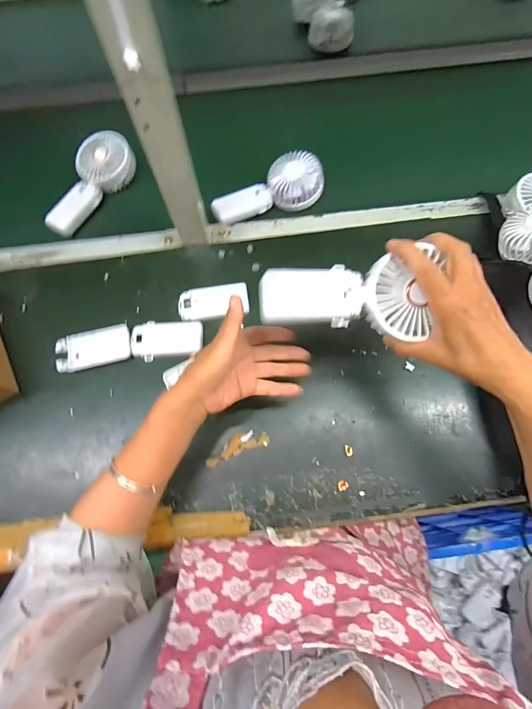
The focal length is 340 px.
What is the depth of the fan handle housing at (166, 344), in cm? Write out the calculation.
Endpoints: (130, 343), (203, 342)
Real size ≈ 9.7 cm
Size in the image = √((203 − 130)² + (343 − 342)²) = 73 px
Depth = focal length × real size / size in the image = 340 × 9.7 / 73 = 45.2 cm
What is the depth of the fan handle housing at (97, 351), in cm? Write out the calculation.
Endpoints: (55, 359), (130, 342)
Real size ≈ 10.3 cm
Size in the image = √((130 − 55)² + (359 − 342)²) = 77 px
Depth = focal length × real size / size in the image = 340 × 10.3 / 77 = 45.5 cm
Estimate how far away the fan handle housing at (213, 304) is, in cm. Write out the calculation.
Endpoints: (177, 307), (248, 298)
Real size ≈ 9.9 cm
Size in the image = √((248 − 177)² + (307 − 298)²) = 72 px
Depth = focal length × real size / size in the image = 340 × 9.9 / 72 = 46.8 cm
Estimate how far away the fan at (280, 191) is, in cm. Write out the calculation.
Endpoints: (220, 223), (318, 159)
Real size ≈ 18.8 cm
Size in the image = √((318 − 220)² + (223 − 159)²) = 117 px
Depth = focal length × real size / size in the image = 340 × 18.8 / 117 = 54.6 cm
